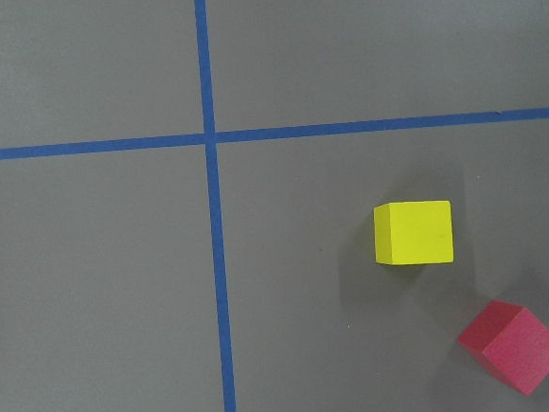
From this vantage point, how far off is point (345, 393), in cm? 38.2 cm
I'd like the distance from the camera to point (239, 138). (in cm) 39.6 cm
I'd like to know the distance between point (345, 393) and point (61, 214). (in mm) 295 mm
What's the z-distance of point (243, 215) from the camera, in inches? 15.4 in
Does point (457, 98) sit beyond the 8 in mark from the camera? Yes
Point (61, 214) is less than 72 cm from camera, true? Yes
